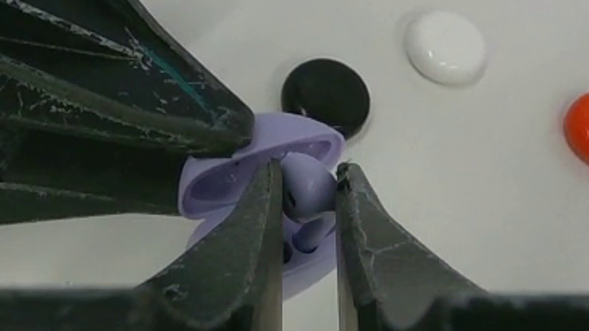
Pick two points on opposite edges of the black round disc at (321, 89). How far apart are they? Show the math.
True span ≈ 4.7 cm
Opposite edges: (289, 75), (368, 111)
Span in pixels = √((368 − 289)² + (111 − 75)²) = 87 px
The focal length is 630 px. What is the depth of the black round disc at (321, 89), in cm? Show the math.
Depth = focal length × true span / span in pixels = 630 × 4.7 / 87 = 34.0 cm
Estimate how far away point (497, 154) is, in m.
0.365
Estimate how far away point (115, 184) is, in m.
0.157
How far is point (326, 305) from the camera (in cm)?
30.0
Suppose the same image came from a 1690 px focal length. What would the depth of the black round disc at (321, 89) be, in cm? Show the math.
Depth = focal length × true span / span in pixels = 1690 × 4.7 / 87 = 91.3 cm
